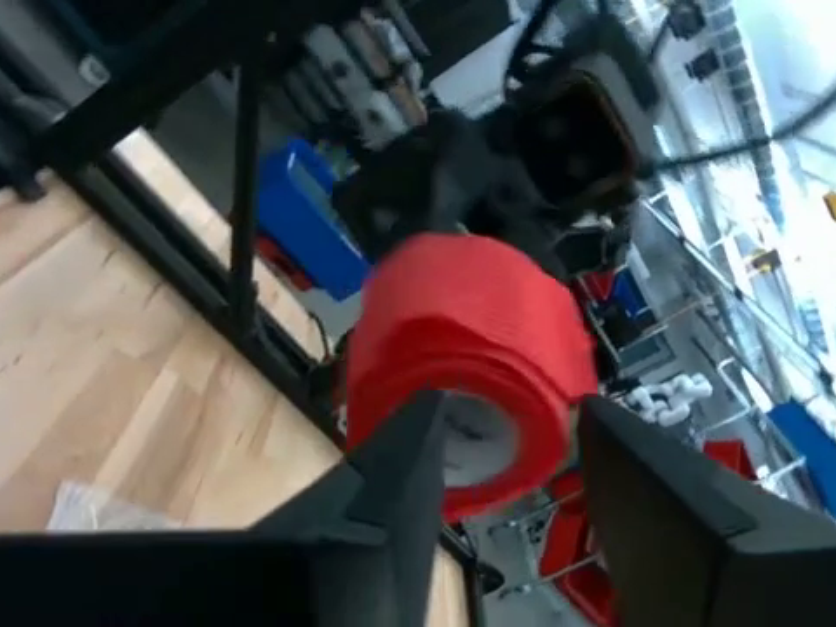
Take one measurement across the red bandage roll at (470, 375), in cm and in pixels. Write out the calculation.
Physical span ≈ 6.4 cm
Endpoints: (364, 296), (566, 447)
Span in the image = sqrt((566 - 364)^2 + (447 - 296)^2) = 252 px
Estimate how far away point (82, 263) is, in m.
0.482
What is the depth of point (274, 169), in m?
1.922
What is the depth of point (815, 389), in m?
4.407
